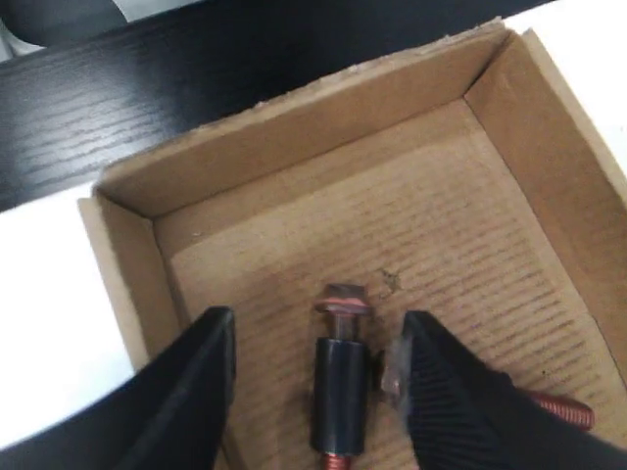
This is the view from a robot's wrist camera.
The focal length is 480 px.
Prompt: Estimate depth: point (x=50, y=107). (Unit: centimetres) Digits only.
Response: 20

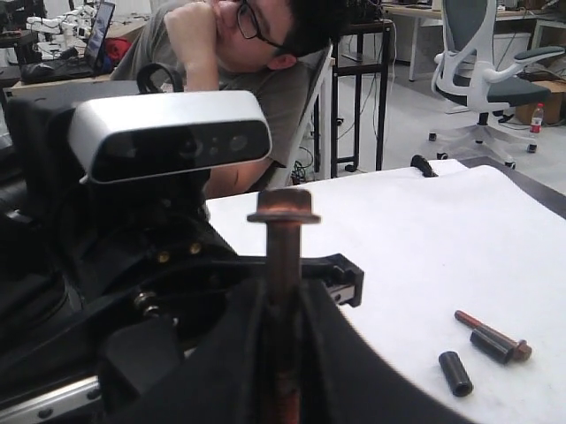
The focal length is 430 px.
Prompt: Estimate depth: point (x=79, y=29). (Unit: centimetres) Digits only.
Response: 220

